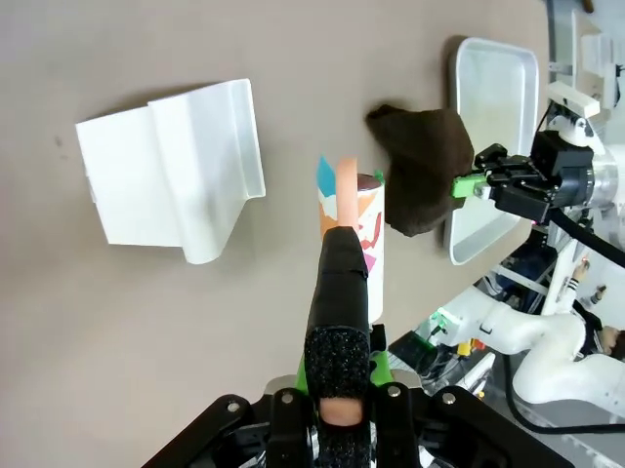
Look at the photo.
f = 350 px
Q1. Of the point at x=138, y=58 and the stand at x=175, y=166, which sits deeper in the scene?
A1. the point at x=138, y=58

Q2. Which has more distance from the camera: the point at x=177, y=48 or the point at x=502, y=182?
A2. the point at x=502, y=182

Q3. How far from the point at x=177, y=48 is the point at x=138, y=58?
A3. 3.3cm

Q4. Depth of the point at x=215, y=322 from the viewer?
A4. 35.8cm

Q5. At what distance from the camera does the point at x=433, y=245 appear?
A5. 54.5cm

